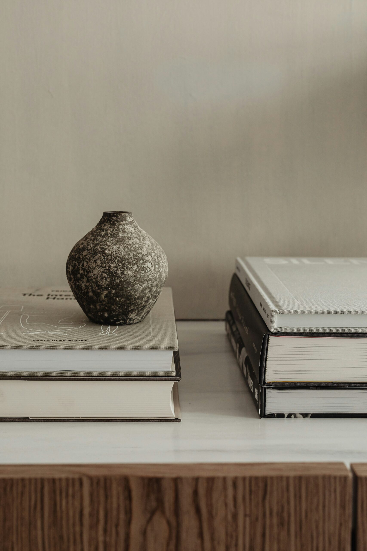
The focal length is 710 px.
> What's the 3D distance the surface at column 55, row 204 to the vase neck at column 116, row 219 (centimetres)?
Roughly 24.0 cm.
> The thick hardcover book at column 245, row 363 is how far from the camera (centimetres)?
Its depth is about 67.8 cm.
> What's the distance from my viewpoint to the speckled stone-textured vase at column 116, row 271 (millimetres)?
Its depth is about 630 mm.
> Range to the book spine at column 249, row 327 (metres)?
I'd say 0.665 m.
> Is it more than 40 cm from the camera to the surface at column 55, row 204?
yes
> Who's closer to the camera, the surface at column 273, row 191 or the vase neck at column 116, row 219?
Pretty sure it's the vase neck at column 116, row 219.
